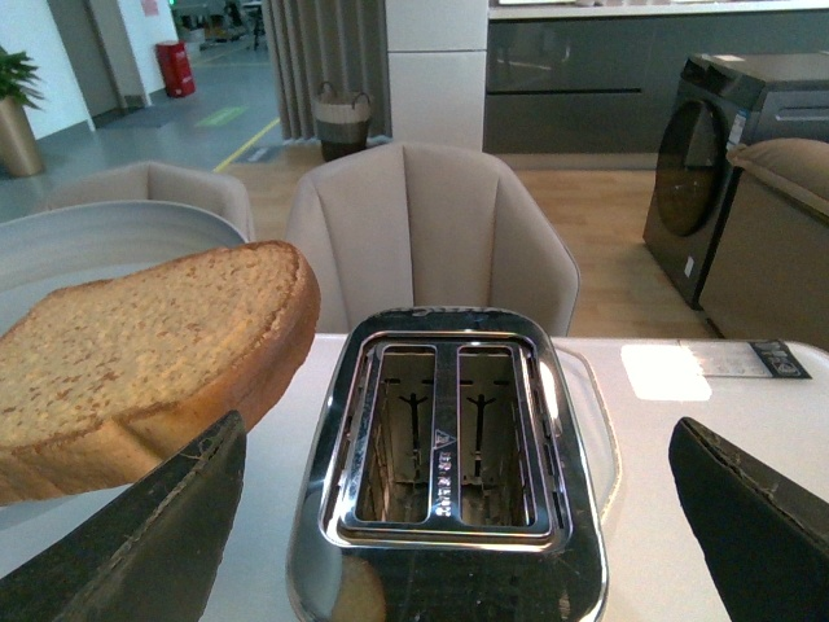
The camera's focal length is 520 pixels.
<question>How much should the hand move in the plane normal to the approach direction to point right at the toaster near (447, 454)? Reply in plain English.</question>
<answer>The in-plane displacement from the gripper axis to the toaster near (447, 454) amounts to 1.0 centimetres right and 13.7 centimetres down.</answer>
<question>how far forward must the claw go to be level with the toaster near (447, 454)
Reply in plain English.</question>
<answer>To be level with the toaster near (447, 454), the gripper must still advance 13.2 centimetres.</answer>
